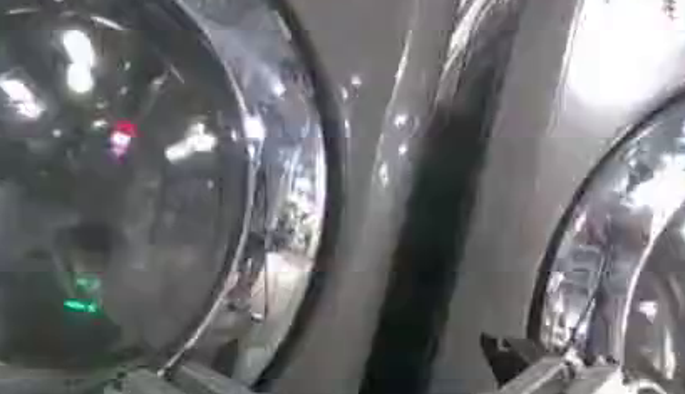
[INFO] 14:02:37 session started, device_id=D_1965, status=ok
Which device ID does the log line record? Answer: D_1965
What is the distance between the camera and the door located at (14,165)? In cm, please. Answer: 57.2 cm
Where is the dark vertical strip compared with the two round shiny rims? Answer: The dark strip is between the two round shiny rims.
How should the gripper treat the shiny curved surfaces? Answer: Touch gently to avoid scratches
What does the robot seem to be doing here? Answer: Reaching toward a round-doored machine
